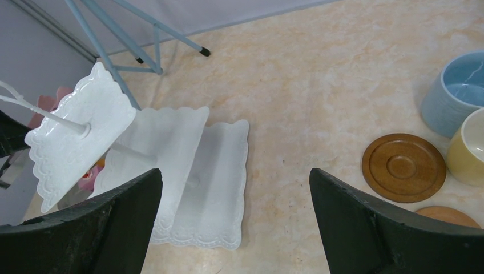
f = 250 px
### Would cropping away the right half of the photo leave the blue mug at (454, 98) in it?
No

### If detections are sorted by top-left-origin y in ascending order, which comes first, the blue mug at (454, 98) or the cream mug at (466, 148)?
The blue mug

